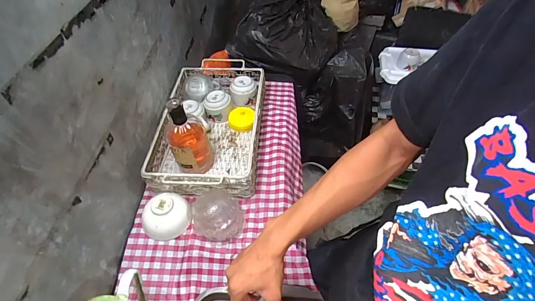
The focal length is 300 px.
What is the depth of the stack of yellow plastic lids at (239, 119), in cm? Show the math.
Opposite edges: (227, 119), (254, 119)
Physical size ≈ 7.6 cm
Size in pixels = 254 - 227 = 27 px
Depth = focal length · physical size / size in pixels = 300 · 7.6 / 27 = 84.4 cm
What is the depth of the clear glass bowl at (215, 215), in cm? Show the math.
Opposite edges: (192, 215), (244, 215)
Physical size ≈ 11.6 cm
Size in pixels = 244 - 192 = 52 px
Depth = focal length · physical size / size in pixels = 300 · 11.6 / 52 = 66.9 cm
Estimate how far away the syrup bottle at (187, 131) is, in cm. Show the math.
Opposite edges: (172, 97), (201, 173)
Physical size ≈ 18.8 cm
Size in pixels = √((201 - 172)² + (173 - 97)²) = 81 px
Depth = focal length · physical size / size in pixels = 300 · 18.8 / 81 = 69.6 cm
